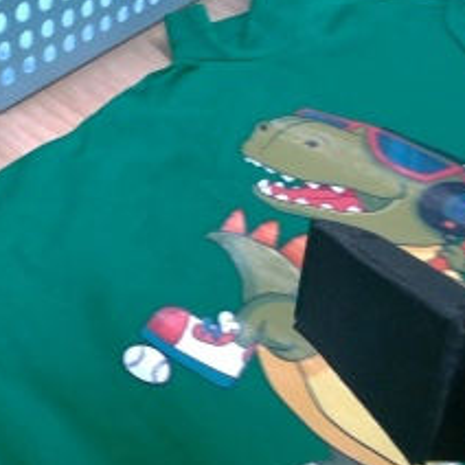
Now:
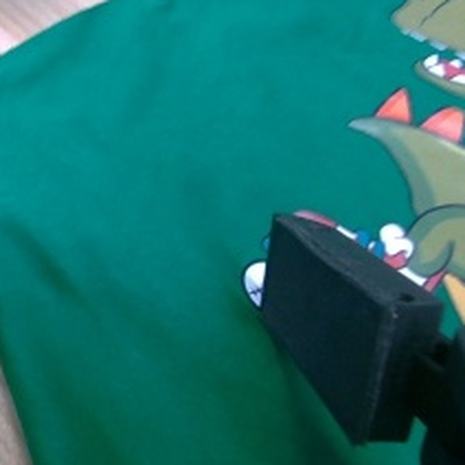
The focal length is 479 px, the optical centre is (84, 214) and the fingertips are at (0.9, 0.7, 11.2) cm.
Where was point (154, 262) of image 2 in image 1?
[61, 352]
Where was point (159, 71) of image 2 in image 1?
[73, 204]
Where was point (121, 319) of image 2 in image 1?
[40, 394]
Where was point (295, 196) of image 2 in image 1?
[162, 295]
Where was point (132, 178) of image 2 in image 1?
[50, 292]
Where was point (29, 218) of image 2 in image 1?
out of view
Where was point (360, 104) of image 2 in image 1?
[212, 220]
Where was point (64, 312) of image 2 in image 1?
[3, 393]
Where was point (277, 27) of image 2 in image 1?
[158, 162]
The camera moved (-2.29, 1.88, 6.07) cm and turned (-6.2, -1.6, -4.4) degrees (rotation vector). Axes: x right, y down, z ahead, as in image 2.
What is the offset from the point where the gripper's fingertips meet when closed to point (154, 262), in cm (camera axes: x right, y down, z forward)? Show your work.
In image 1: (61, 352)
Lens distortion: small
Corrected for the turn = (61, 352) rotated by (6.2, 1.6, 4.4) degrees = (67, 296)
Shift in x = 67 − 154 = -87 px
Pixels from centre = 67 − 84 = -17 px
Depth = (focal length × move right − pixels from centre × move ahead) / shift = (479 × (-2.29) − (-17) × 6.07) / (-87) = (-1096.91 − (-103.19)) / (-87) = -993.72 / (-87) = 11.4 cm
Right of the camera = (x − centre x) × depth / focal length = (154 − 84) × 11.4 / 479 = 1.7 cm
Down from the camera = (y − centre y) × depth / focal length = (262 − 214) × 11.4 / 479 = 1.1 cm
From the fingertips = (right, down, depth) − fingertips = (1.7, 1.1, 11.4) − (0.9, 0.7, 11.2) = (0.8, 0.4, 0.2) cm
If I closed now, would that point be between the fingertips? yes
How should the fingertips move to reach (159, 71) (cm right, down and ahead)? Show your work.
In image 1: (73, 204)
Lens distortion: small
Corrected for the turn = (73, 204) rotated by (6.2, 1.6, 4.4) degrees = (89, 152)
Shift in y = 152 − 71 = 81 px
Pixels from centre = 152 − 214 = -62 px
Depth = (focal length × move down − pixels from centre × move ahead) / shift = (479 × 1.88 − (-62) × 6.07) / 81 = (900.52 − (-376.34)) / 81 = 1276.86 / 81 = 15.8 cm
Right of the camera = (x − centre x) × depth / focal length = (159 − 84) × 15.8 / 479 = 2.5 cm
Down from the camera = (y − centre y) × depth / focal length = (71 − 214) × 15.8 / 479 = -4.7 cm
From the fingertips = (right, down, depth) − fingertips = (2.5, -4.7, 15.8) − (0.9, 0.7, 11.2) = (1.6, -5.4, 4.6) cm
If I closed now, would that point be between the fingertips? no
